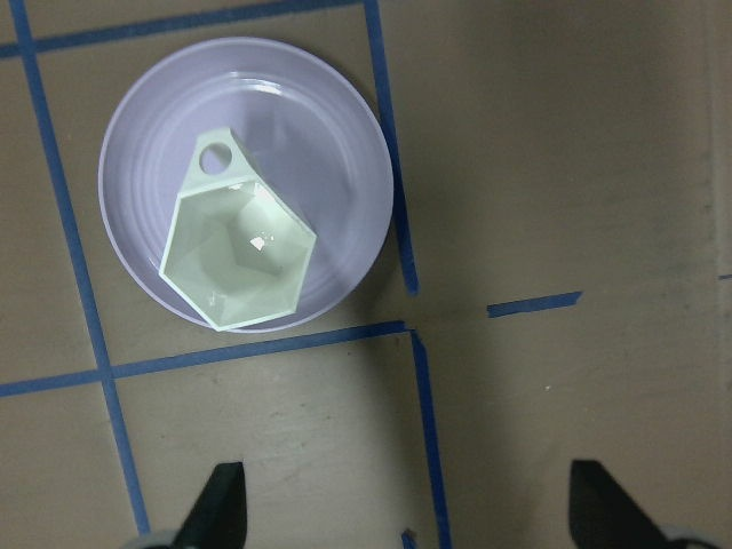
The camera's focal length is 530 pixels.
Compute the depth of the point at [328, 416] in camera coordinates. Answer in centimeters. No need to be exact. It's 42 cm away.
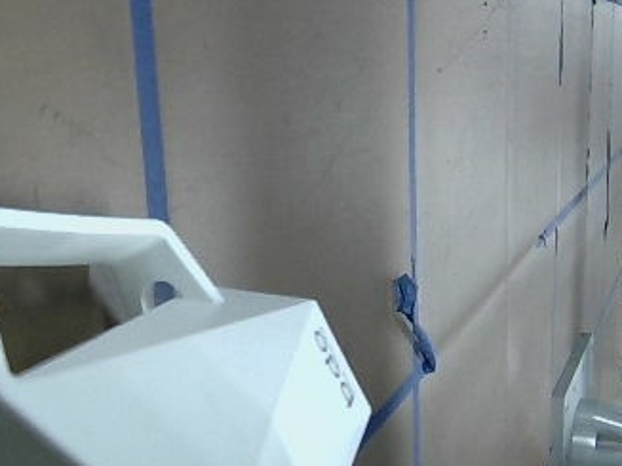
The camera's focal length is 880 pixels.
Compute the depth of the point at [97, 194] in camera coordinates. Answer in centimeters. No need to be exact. It's 22 cm away.
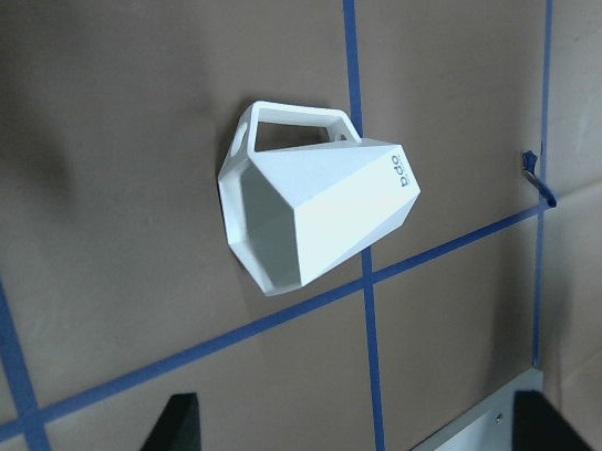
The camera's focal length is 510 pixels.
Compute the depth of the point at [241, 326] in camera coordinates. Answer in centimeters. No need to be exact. It's 34 cm away.
